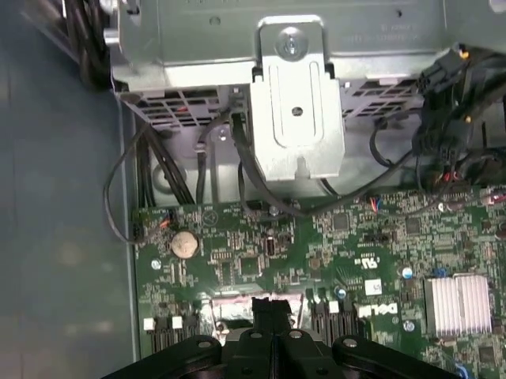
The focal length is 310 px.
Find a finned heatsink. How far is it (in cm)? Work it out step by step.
Location: (457, 304)
Edges: (426, 307), (489, 303)
Span in pixels = √((489 - 426)² + (307 - 303)²) = 63 px
Physical span ≈ 4.9 cm
Depth = focal length × physical span / span in pixels = 310 × 4.9 / 63 = 24.1 cm
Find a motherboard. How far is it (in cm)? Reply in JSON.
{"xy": [413, 283], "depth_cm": 24.8}
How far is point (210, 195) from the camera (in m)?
0.263
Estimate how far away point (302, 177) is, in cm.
16.8
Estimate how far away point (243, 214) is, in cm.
24.9
